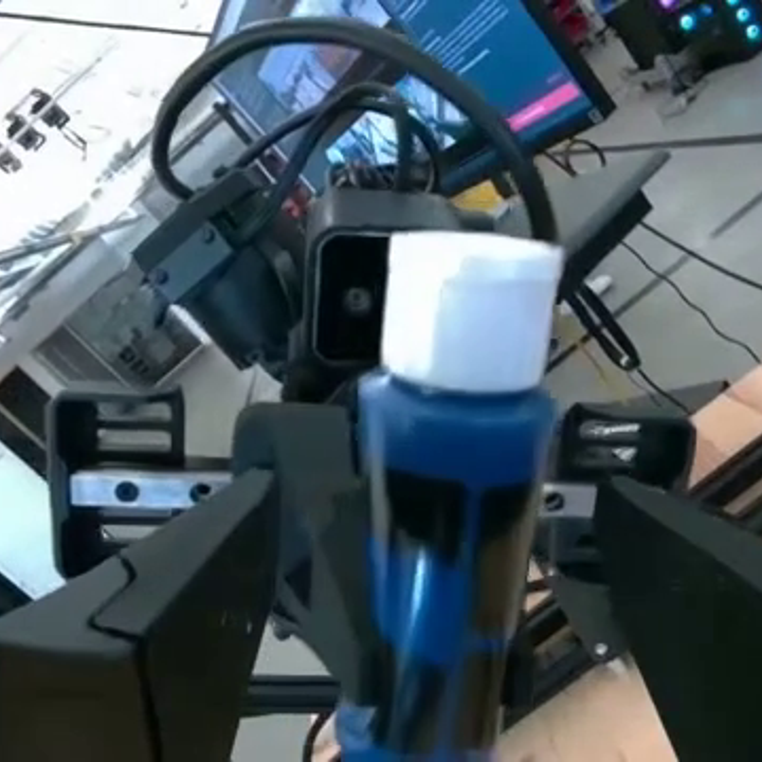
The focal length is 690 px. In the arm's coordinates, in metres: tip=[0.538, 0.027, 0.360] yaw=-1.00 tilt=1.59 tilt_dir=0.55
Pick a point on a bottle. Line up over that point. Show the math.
Bottle: at (454, 487)
Where the gripper would land: (440, 500)
Offset right in the picture ≈ 0.005 m
Offset up in the picture ≈ -0.005 m
Picture right, in the arm's axes = (cos(yaw), sin(yaw)) = (cos(-1.00), sin(-1.00)) = (0.540, -0.841)
Picture up, in the arm's axes = (-sin(yaw), cos(yaw)) = (0.841, 0.540)
Move = offset right × picture right + offset up × picture up = 0.005 × (0.540, -0.841) + (-0.005) × (0.841, 0.540) = (-0.002, -0.007) m
Goal = tip + move = (0.538, 0.027) + (-0.002, -0.007) = (0.536, 0.020) m
Length of the move = √((-0.002)² + (-0.007)²) = 0.007 m
Lined up before moving (within 0.02 m)? 0.007 < 0.02, so yes
